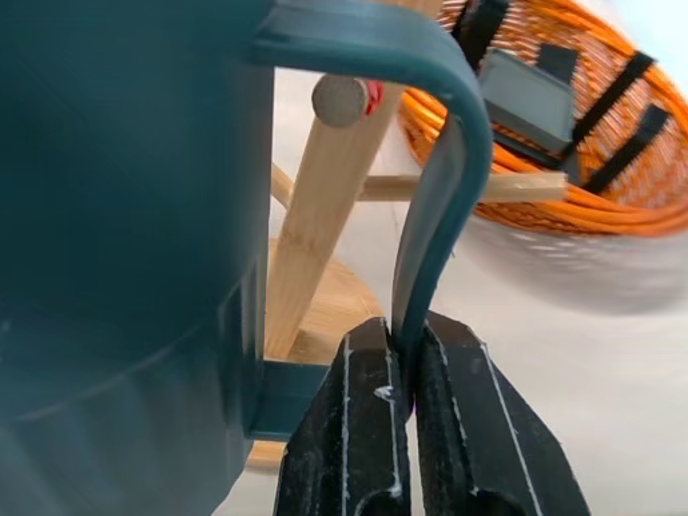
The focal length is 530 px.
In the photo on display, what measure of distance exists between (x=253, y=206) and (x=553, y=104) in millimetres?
325

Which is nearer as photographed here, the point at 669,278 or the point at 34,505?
the point at 34,505

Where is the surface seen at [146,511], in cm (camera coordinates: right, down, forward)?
(-3.6, 4.6, 9.4)

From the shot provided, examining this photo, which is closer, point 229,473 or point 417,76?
point 417,76

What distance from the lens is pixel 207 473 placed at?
100 millimetres

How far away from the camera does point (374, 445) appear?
0.205 feet

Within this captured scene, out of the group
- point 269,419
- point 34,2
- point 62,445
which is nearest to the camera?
point 34,2

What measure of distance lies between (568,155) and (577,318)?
0.370 ft

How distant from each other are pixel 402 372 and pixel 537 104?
309 millimetres

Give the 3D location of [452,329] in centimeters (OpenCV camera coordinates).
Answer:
(1.7, 1.1, 8.2)

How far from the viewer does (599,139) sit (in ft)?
1.25

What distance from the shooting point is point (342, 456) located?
2.41 inches

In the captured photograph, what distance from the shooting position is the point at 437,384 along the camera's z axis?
0.07 meters

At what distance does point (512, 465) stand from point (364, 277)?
22.9 cm

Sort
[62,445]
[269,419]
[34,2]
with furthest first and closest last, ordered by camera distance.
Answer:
[269,419]
[62,445]
[34,2]

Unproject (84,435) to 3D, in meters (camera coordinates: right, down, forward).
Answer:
(-0.036, 0.025, 0.072)

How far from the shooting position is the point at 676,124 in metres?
0.37

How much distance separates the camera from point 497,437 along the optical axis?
0.06 m

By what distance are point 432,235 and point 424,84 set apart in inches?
0.81

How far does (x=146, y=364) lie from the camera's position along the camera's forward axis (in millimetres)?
70

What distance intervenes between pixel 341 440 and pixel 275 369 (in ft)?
0.17

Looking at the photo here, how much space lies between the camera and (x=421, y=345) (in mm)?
83

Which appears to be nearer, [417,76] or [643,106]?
[417,76]
